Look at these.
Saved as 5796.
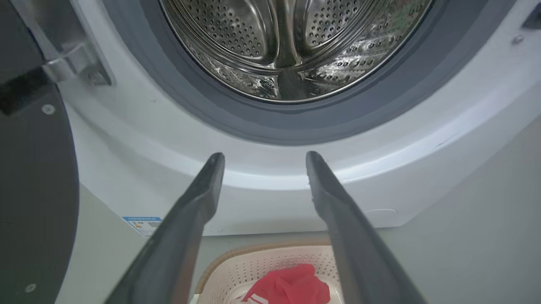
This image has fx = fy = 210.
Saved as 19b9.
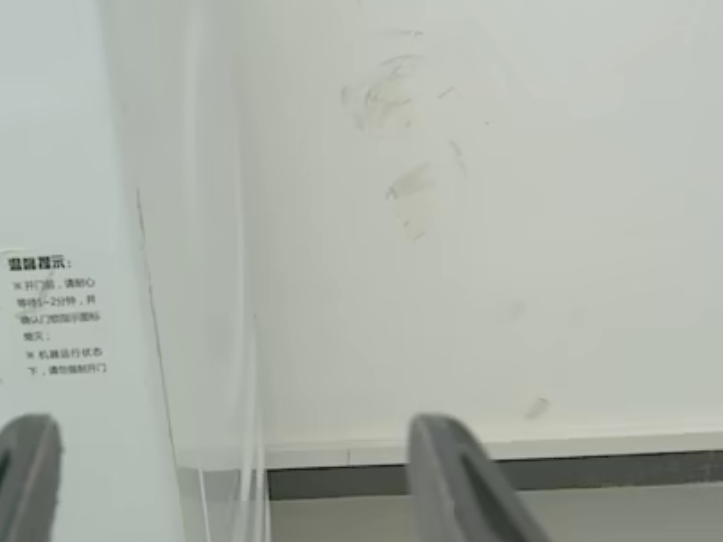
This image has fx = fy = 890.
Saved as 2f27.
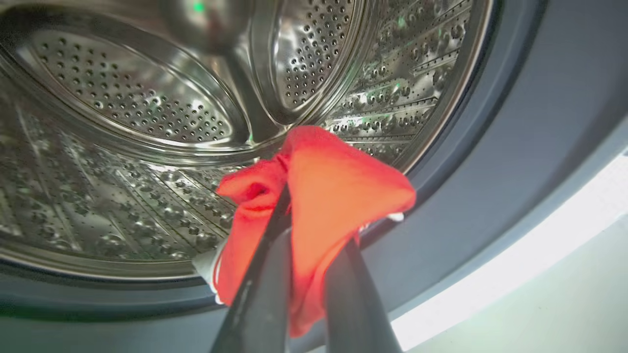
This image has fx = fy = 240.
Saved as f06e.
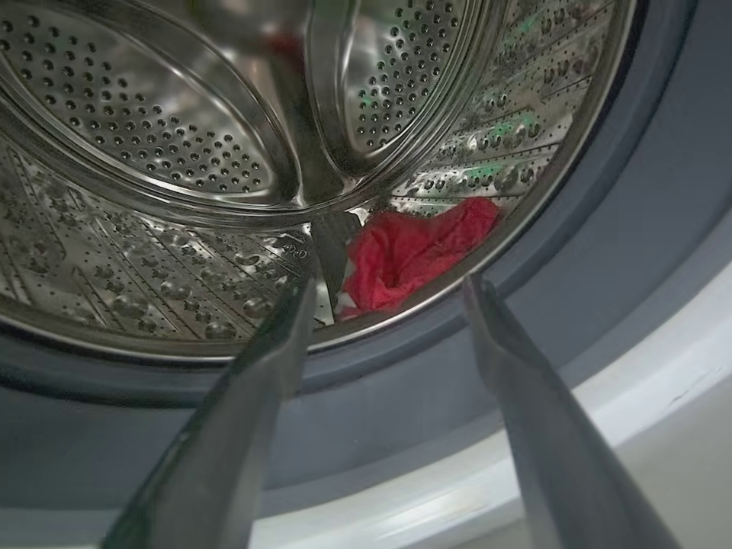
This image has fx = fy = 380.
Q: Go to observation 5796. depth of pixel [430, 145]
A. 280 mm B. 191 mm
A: A
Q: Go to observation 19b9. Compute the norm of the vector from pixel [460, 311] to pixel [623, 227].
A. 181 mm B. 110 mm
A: A
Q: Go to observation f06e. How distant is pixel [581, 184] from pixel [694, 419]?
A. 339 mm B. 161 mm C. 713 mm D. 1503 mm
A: B
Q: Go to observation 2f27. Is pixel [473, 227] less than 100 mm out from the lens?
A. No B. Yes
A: A
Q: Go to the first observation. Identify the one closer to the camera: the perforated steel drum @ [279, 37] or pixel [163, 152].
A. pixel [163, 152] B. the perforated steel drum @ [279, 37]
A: A
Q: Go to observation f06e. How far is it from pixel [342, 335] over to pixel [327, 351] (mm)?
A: 16 mm
